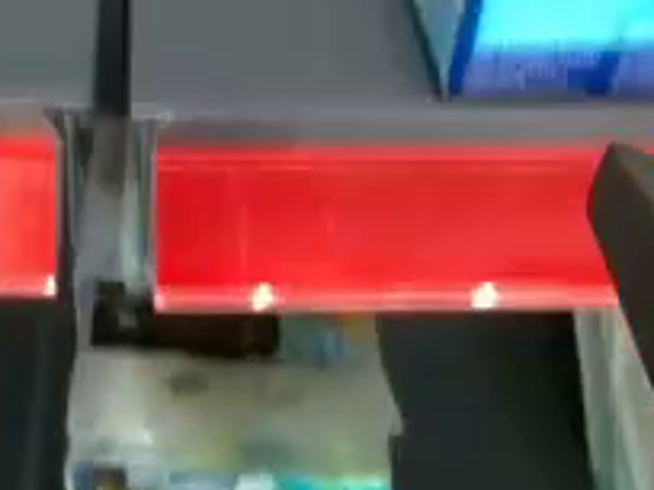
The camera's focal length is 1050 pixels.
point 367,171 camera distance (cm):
25
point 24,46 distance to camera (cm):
26
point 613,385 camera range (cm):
66
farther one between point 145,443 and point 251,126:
point 145,443
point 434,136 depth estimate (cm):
26
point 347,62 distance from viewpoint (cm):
27
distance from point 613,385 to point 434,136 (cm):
44
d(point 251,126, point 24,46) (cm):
6
